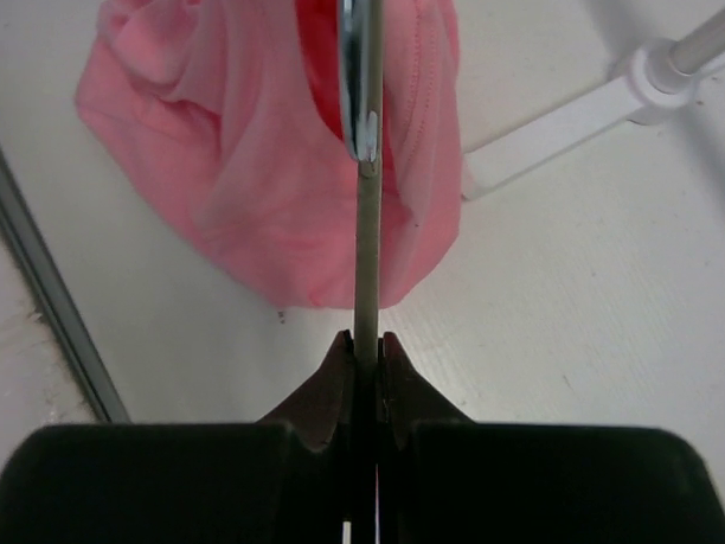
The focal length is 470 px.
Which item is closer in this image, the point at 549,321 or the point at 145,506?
the point at 145,506

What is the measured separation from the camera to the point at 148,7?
0.943 ft

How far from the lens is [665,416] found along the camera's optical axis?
1.095 ft

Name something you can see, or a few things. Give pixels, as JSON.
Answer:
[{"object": "thin taupe-grey hanger", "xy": [365, 238]}]

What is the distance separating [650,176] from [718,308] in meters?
0.113

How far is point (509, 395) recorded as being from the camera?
1.067 feet

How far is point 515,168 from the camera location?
0.332m

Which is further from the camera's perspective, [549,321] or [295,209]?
[549,321]

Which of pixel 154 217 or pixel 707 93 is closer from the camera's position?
pixel 154 217

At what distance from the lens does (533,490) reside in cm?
3.2

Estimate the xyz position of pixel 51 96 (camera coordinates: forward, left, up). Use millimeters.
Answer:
(327, 219, 123)

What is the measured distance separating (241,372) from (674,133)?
0.378 m

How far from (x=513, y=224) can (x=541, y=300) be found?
5.9 cm

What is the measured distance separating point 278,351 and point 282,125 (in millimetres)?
150

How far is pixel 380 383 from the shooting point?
0.103 meters

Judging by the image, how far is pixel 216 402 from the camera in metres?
0.308

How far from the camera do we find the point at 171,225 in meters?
0.307

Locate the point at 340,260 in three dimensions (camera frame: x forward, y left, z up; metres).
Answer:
(0.297, 0.014, 0.008)
